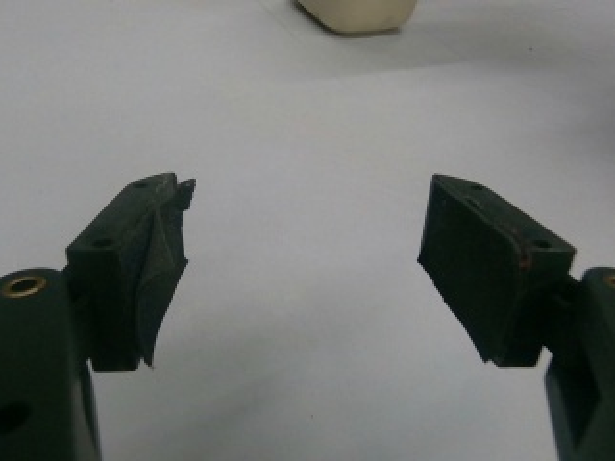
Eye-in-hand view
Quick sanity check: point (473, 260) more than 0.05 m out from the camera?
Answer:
yes
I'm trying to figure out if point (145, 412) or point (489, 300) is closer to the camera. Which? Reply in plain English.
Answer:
Should be point (489, 300).
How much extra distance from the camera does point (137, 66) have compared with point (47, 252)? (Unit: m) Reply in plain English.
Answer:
The gap is 0.090 m.
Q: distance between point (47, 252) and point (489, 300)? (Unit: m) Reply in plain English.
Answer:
Somewhere around 0.147 m.
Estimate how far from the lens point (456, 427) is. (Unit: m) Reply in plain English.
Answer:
Depth: 0.138 m.
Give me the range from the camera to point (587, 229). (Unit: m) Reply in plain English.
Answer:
Roughly 0.219 m from the viewpoint.
